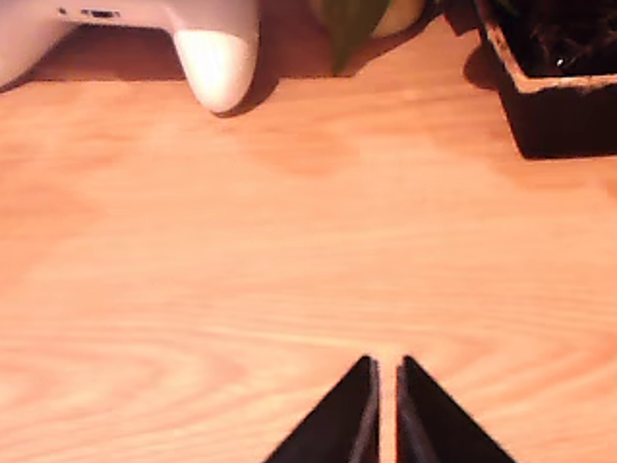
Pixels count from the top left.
Tell me the distance from the viewpoint to the point at <78, 237>.
It's about 37.5 cm away.

what is distance between the point at <416, 47> and the white game controller at <107, 10>
Roughly 15.8 cm in a straight line.

Which is at a greater distance from the camera, the point at <569, 241> or the white game controller at <107, 10>?
That would be the white game controller at <107, 10>.

At what distance from the camera does the point at <416, 47> appear?
About 46.0 cm.

